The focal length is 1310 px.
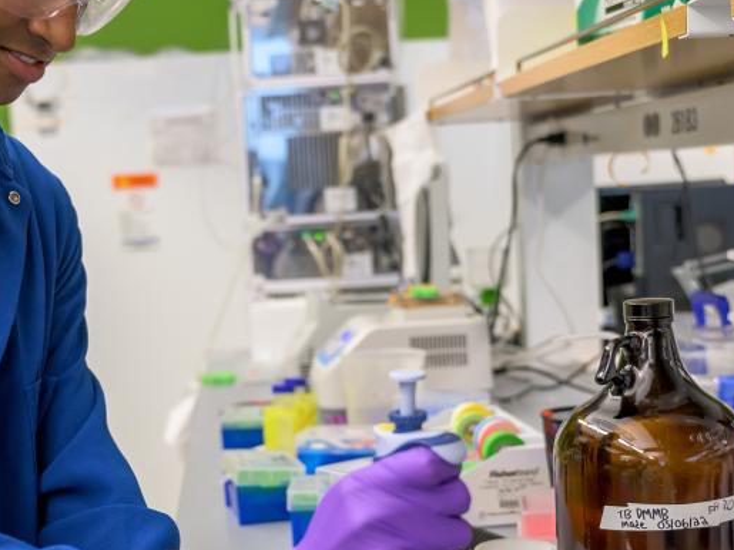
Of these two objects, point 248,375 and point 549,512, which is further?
point 248,375

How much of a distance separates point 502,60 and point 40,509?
1.45 meters

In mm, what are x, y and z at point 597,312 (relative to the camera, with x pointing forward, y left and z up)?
(3550, -610, -103)

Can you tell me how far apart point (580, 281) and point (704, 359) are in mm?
1026

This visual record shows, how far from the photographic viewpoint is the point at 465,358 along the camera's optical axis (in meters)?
2.70

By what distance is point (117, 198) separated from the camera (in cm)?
519

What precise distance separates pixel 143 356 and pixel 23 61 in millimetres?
4054

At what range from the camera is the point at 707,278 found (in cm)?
311

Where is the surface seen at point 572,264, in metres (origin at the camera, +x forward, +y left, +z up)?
(3.54, -0.54, 0.03)

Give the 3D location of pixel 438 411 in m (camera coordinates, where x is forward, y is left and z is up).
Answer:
(2.25, -0.12, -0.23)

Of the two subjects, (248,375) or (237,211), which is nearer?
(248,375)

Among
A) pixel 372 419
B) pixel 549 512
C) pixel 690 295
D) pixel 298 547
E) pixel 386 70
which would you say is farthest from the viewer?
pixel 386 70

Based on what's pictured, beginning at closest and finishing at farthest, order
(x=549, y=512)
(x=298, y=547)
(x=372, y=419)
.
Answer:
(x=298, y=547), (x=549, y=512), (x=372, y=419)

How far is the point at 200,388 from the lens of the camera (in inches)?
131

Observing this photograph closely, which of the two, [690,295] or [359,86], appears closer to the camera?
[690,295]

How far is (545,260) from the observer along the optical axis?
140 inches

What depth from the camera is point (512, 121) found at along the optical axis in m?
4.17

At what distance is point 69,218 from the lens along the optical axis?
1517 mm

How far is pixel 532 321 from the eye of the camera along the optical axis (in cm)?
355

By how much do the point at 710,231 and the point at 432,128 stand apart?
3.09ft

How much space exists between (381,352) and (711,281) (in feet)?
3.25

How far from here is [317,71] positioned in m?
4.61

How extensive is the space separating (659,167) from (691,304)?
2.09 metres
